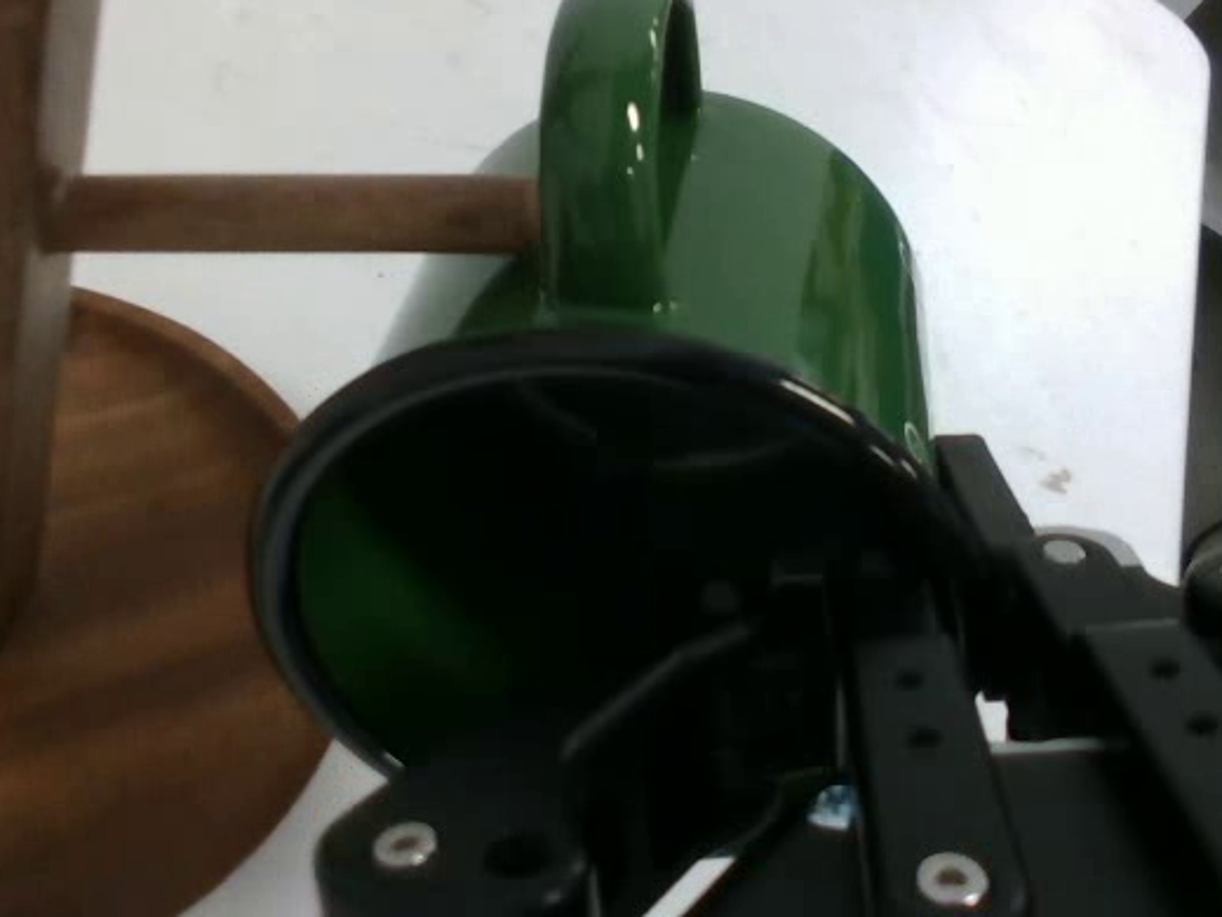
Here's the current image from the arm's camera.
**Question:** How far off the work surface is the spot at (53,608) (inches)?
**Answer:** 0.8 inches.

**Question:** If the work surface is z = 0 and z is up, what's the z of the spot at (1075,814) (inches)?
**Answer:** 8.0 inches.

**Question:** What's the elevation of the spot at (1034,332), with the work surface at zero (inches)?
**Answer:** 0.0 inches.

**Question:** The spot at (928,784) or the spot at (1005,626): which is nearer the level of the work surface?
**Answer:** The spot at (1005,626).

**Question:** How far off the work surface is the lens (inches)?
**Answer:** 11.4 inches.

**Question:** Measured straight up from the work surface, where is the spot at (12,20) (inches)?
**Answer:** 6.9 inches.

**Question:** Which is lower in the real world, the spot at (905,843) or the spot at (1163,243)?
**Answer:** The spot at (1163,243).

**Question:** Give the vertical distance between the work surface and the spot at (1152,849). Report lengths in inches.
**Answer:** 8.2 inches.

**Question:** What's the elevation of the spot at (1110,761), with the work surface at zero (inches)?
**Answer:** 7.9 inches.

